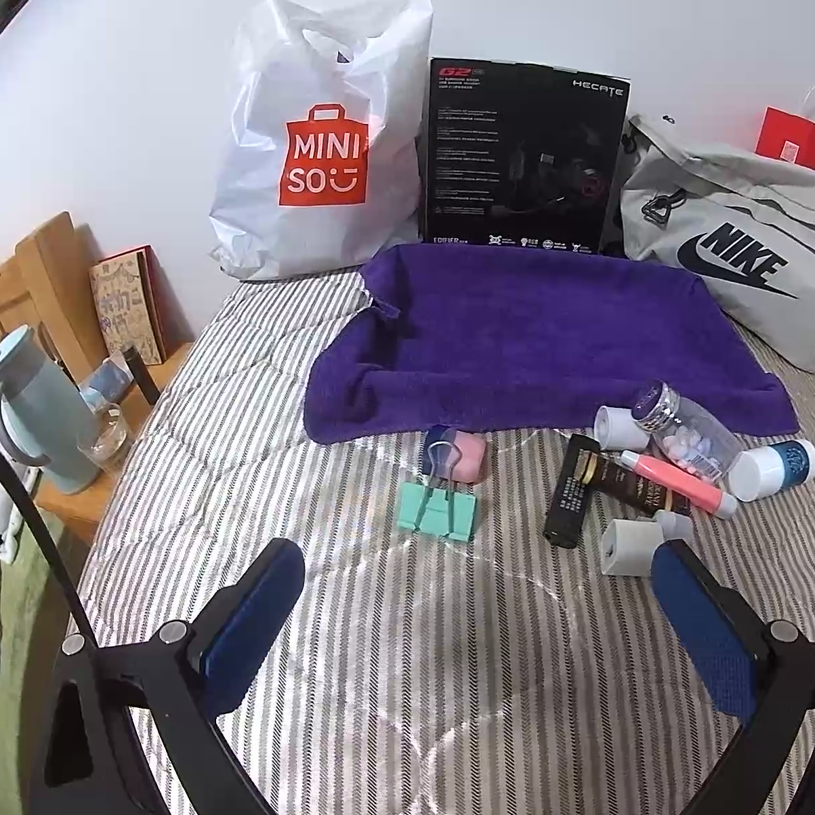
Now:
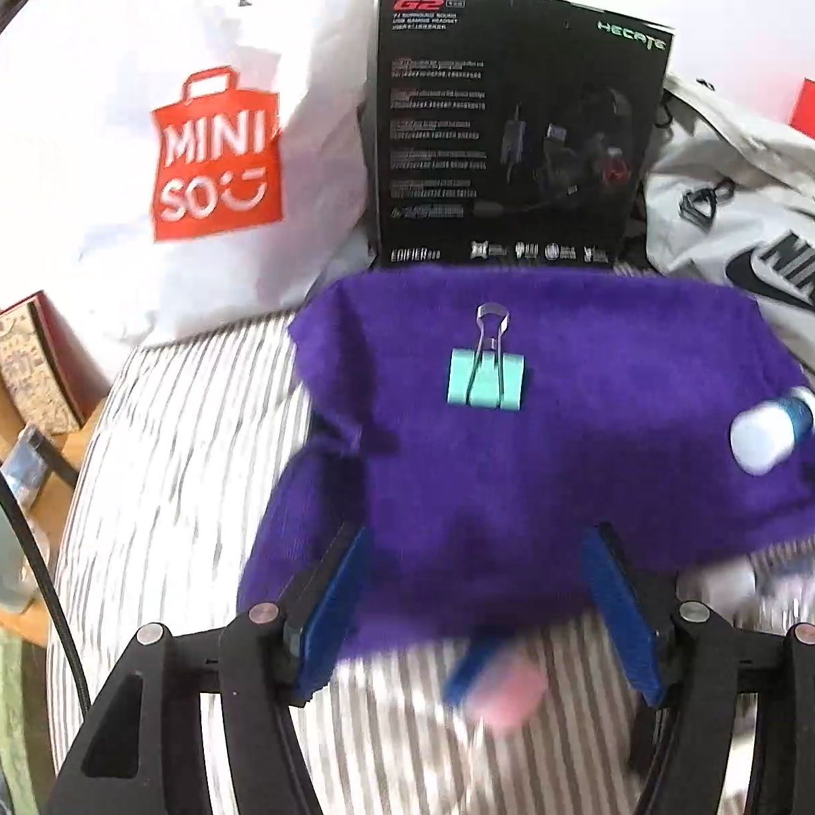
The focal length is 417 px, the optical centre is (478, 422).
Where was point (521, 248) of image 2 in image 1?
[525, 240]
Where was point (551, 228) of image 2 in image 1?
[546, 227]
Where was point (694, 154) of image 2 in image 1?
[652, 171]
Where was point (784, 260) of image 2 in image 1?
[722, 244]
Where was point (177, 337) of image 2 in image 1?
[278, 276]
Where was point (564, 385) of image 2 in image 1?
[537, 316]
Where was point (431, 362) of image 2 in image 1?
[452, 297]
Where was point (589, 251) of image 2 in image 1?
[576, 246]
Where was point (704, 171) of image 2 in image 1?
[666, 184]
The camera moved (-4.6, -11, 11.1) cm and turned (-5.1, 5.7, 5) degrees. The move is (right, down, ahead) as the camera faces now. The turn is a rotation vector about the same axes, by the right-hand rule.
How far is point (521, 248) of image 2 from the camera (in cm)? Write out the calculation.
Same point in image 1: (525, 240)
Lens distortion: too large to triangulate
Depth ≈ 32.5 cm
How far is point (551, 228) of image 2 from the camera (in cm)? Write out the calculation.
Same point in image 1: (546, 227)
Lens distortion: too large to triangulate
Depth ≈ 31.3 cm
